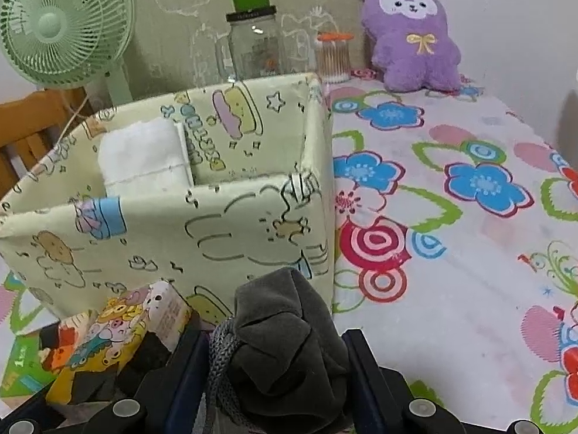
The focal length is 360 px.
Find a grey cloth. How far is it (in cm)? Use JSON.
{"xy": [287, 373], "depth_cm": 9.6}
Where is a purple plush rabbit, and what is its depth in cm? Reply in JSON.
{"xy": [404, 21], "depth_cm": 41.7}
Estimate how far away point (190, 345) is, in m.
0.105
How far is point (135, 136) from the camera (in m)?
0.248
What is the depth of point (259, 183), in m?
0.133
